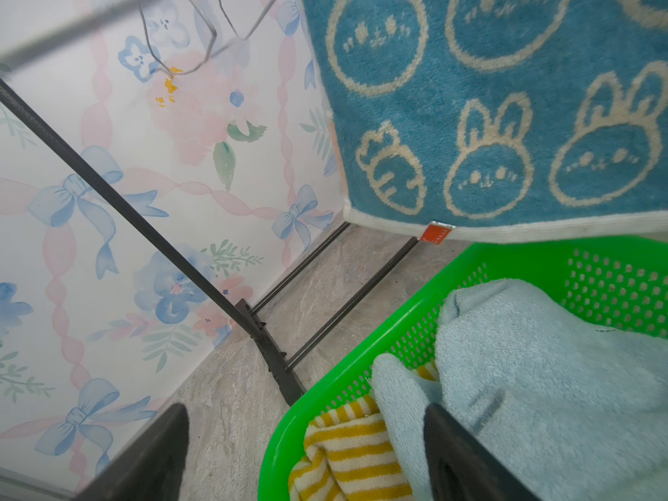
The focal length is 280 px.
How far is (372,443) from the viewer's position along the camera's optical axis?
0.836ft

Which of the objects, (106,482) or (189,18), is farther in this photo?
(189,18)

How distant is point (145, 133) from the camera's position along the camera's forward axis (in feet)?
1.55

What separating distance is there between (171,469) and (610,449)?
20.2 centimetres

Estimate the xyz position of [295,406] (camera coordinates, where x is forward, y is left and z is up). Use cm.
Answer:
(28.1, 4.0, -14.9)

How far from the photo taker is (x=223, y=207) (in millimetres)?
574

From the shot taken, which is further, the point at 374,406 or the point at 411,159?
the point at 374,406

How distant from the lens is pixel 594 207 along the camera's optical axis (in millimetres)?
193

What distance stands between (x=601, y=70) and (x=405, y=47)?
106mm

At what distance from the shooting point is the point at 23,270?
1.309 feet

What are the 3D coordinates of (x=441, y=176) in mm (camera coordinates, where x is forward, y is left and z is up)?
(220, -80, 52)

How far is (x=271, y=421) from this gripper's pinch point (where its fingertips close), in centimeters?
36.0

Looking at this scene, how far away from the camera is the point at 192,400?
19.66 inches

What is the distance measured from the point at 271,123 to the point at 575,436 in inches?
24.81

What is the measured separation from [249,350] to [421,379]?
365 millimetres

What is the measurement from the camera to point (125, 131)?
0.46 metres

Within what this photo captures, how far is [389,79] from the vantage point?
0.20m

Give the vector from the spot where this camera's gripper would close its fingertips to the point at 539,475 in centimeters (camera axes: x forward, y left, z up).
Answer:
(5.8, -11.3, -5.7)

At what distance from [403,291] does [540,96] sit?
308 millimetres

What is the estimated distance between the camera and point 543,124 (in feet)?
0.62

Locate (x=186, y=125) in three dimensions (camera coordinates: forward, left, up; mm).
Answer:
(510, 278, 220)

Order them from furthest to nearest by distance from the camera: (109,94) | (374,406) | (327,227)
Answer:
(327,227) > (109,94) > (374,406)

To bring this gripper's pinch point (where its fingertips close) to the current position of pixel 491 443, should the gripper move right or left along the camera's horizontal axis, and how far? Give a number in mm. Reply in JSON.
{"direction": "right", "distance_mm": 98}

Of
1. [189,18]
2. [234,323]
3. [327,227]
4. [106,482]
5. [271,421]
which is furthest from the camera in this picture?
[327,227]

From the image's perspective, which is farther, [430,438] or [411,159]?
[411,159]

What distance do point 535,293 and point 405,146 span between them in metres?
0.16

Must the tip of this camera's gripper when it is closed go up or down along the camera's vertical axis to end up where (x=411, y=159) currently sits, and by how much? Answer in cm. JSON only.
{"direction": "up", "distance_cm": 11.8}
